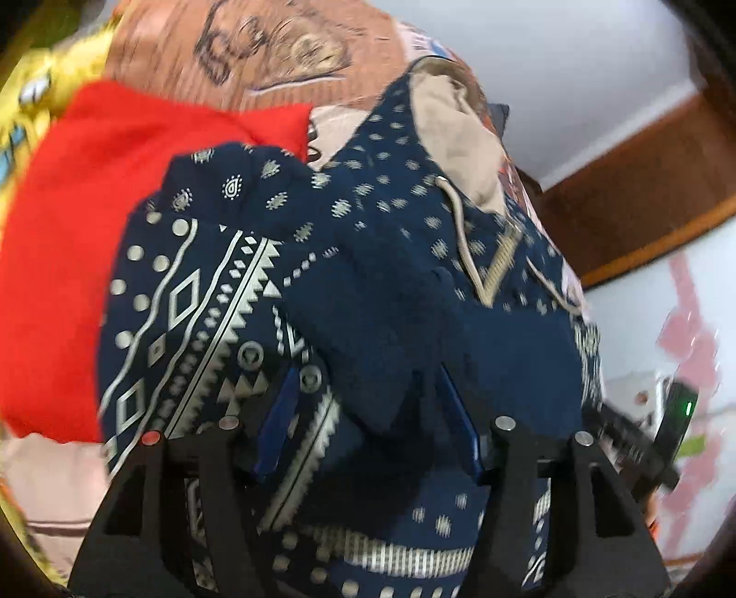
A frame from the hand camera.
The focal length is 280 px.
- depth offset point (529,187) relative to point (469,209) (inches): 61
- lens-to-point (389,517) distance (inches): 4
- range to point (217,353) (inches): 4
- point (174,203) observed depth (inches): 4
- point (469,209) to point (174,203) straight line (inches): 8
